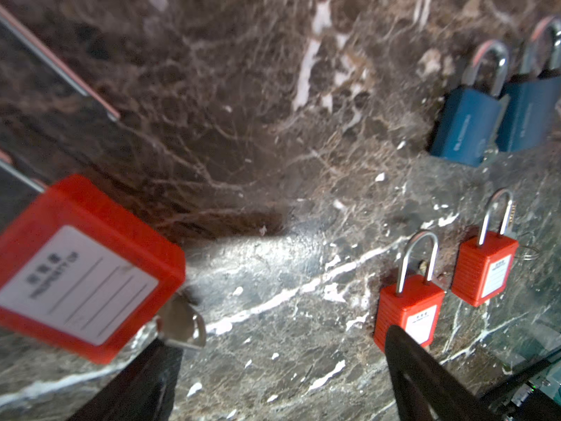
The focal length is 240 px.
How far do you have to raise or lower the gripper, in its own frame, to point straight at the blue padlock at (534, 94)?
7.9 cm up in the wrist view.

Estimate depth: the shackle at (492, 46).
12.5 cm or so.

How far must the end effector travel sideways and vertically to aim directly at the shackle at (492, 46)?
That's 11.4 cm right and 10.1 cm up.

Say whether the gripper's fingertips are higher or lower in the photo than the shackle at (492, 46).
The gripper's fingertips are lower in the photo.

